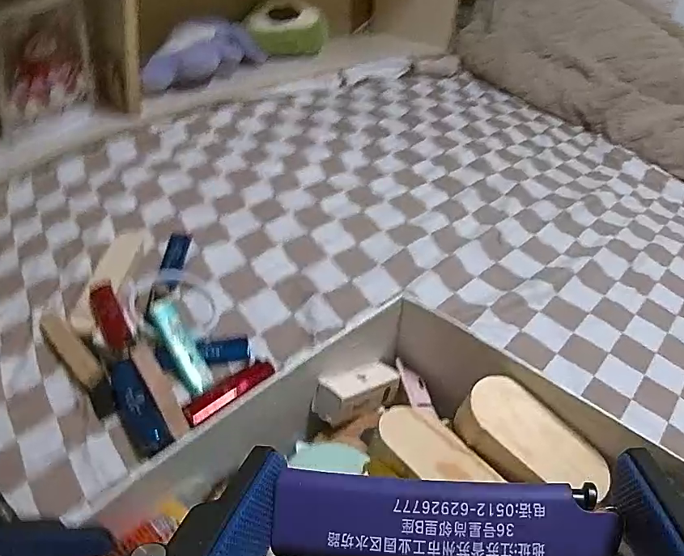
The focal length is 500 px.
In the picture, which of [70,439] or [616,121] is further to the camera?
[616,121]

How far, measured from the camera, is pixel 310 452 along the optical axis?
0.784 feet

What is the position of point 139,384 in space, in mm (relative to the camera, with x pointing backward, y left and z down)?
(-340, 151, 73)

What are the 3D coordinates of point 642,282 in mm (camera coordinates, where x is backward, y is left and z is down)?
(-487, -332, 1)

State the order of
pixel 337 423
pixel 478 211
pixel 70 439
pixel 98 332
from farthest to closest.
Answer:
pixel 478 211
pixel 98 332
pixel 70 439
pixel 337 423

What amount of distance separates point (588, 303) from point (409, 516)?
1.421 feet

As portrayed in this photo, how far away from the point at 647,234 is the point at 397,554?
621 mm

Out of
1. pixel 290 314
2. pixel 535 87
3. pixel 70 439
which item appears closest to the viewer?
pixel 70 439

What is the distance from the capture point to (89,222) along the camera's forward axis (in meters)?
0.504

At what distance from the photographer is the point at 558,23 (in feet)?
2.720

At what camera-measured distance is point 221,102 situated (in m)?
0.745

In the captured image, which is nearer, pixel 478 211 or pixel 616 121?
pixel 478 211

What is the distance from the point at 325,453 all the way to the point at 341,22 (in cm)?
111.5

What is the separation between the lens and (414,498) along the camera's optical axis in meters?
0.099

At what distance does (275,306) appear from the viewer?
44.4 centimetres

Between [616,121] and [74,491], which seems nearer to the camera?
[74,491]

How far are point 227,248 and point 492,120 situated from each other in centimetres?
53.2

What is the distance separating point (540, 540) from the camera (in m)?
0.090

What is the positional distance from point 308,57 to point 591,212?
604 millimetres

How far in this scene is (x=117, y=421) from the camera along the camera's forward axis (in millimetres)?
336

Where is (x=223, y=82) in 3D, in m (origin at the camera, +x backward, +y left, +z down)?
(-0.777, 0.208, -0.322)

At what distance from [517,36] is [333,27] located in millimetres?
443

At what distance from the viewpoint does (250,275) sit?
471mm
